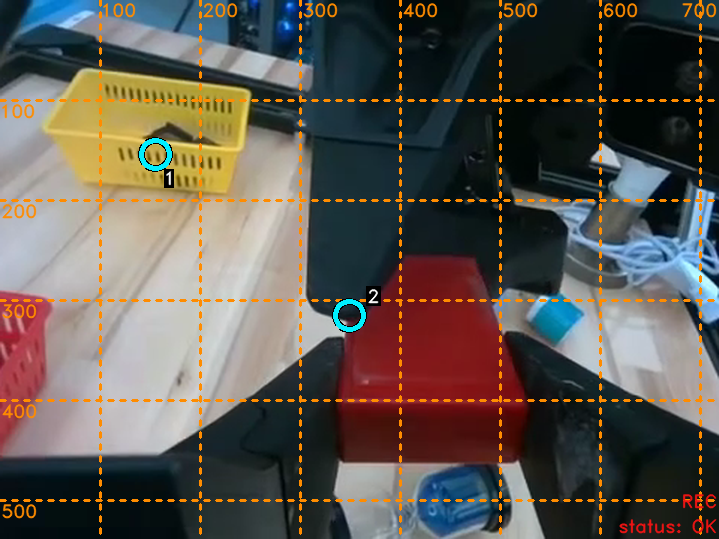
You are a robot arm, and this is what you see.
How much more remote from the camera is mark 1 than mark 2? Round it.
approx. 13 inches
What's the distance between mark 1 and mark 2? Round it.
approx. 15 inches
